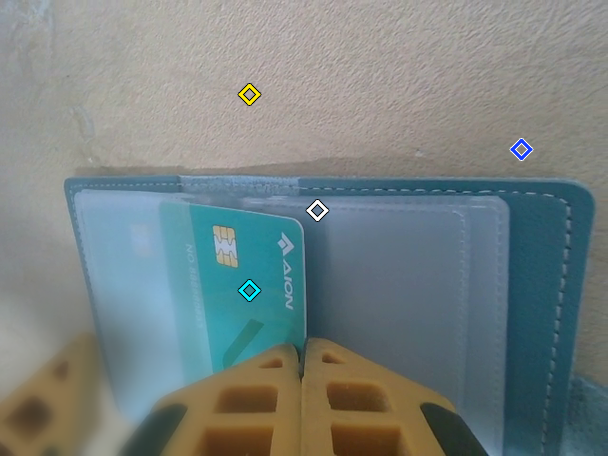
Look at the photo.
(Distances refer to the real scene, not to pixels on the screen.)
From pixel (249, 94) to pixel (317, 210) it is 3.6 centimeters.
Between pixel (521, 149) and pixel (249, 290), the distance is 7.1 centimeters.
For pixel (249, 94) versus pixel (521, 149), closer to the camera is pixel (521, 149).
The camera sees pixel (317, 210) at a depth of 9.0 centimeters.
